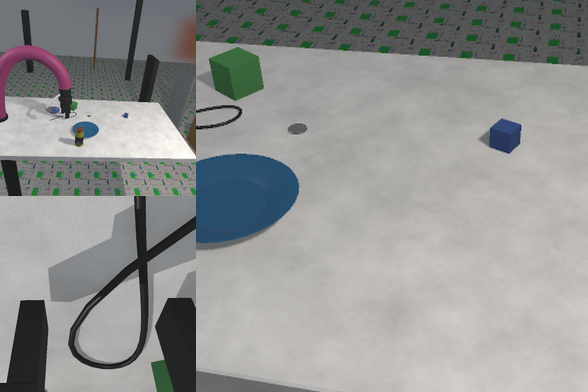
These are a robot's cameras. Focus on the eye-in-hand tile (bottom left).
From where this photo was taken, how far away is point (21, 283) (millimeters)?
Approximately 113 millimeters.

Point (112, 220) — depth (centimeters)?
Approximately 9.0 centimeters.

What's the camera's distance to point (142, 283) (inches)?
Approximately 4.4 inches.

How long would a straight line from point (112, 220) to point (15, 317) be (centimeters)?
Approximately 8.1 centimeters.

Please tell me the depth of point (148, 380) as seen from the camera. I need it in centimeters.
Approximately 20.9 centimeters.

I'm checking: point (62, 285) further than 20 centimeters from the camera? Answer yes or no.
No.

